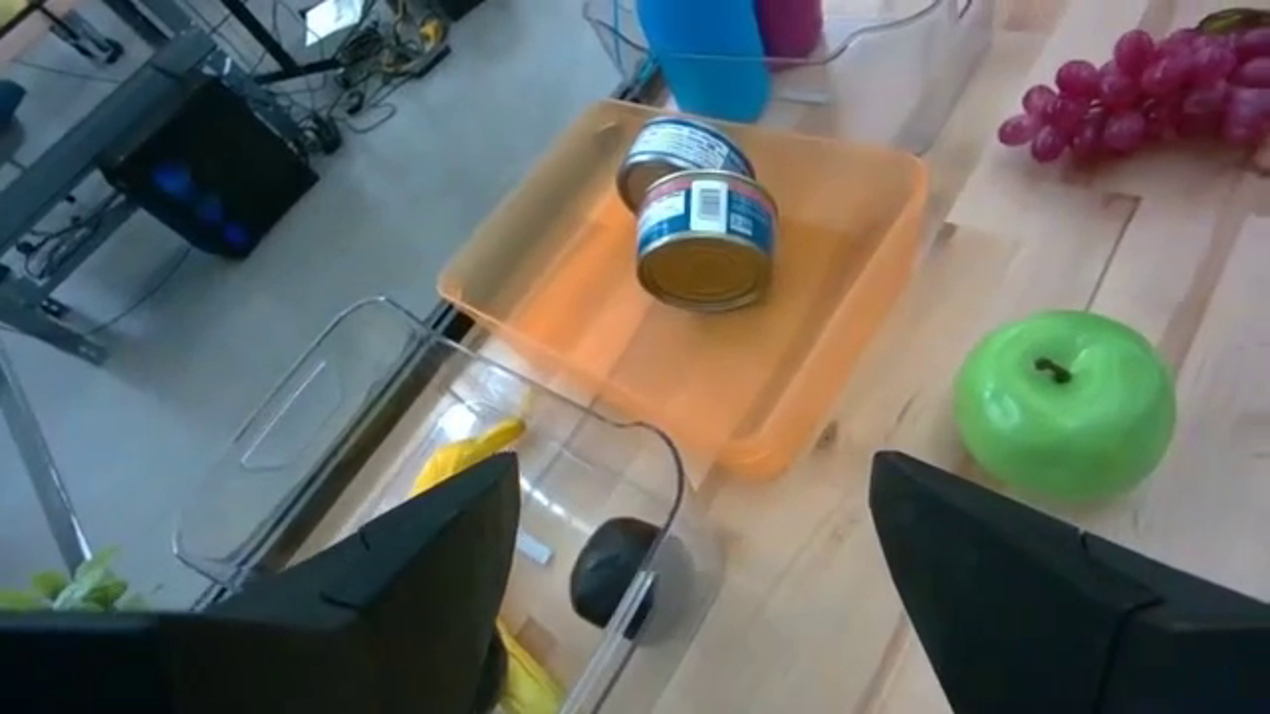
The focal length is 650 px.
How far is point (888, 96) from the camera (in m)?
0.449
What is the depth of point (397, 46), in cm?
277.5
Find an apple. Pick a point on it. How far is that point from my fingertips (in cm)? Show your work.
Where the fingertips would meet: at (700, 475), depth ≈ 11.0 cm
Apple: at (1064, 379), depth ≈ 24.7 cm
Forward = object depth - fingertip depth = 24.7 - 11.0 = 13.7 cm
Right of the fingertips ≈ 15.4 cm
Down from the fingertips ≈ -1.2 cm
Straight-line distance = √(forward² + right² + down²) = √(13.7² + 15.4² + (-1.2)²) = 20.6 cm
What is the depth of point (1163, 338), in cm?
30.3
